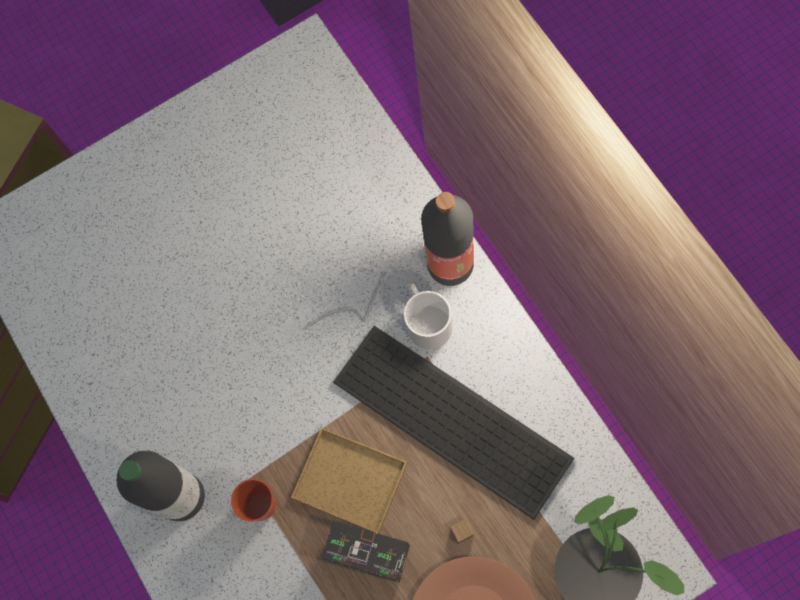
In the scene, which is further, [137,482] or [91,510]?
[91,510]

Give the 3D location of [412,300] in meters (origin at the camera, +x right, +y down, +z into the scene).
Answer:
(0.022, 0.001, 2.008)

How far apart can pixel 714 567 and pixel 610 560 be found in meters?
1.126

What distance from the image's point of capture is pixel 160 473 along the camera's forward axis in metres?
1.773

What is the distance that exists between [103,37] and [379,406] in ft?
6.201

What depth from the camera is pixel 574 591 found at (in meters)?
1.794

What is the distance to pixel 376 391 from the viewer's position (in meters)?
2.028

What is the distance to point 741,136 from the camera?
314.6cm

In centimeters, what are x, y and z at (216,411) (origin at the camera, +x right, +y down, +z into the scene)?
(-33.6, 20.4, 205.6)

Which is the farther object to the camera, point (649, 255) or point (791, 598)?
point (791, 598)

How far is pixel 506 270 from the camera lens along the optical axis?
10.099ft

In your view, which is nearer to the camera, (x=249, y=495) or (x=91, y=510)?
(x=249, y=495)

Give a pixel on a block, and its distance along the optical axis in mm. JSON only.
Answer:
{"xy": [462, 531], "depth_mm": 1930}

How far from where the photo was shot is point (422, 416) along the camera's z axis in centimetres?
200.8

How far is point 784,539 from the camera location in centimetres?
281.6

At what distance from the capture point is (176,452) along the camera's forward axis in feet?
6.689

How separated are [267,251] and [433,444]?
0.491m

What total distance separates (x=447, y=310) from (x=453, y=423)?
0.204 meters
